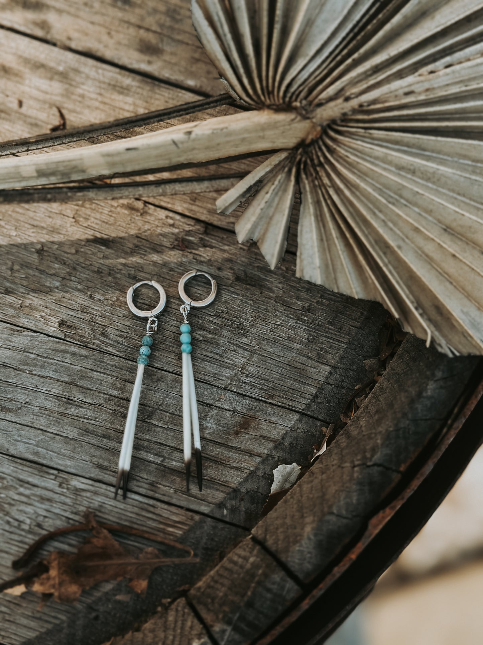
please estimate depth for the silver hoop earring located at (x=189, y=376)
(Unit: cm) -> 19.9
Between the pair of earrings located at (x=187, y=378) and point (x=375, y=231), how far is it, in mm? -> 79
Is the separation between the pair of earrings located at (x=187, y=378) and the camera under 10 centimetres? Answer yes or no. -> no
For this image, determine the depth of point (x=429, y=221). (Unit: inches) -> 6.8
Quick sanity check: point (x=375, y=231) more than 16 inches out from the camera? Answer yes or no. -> no
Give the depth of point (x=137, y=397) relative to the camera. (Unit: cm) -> 19.8
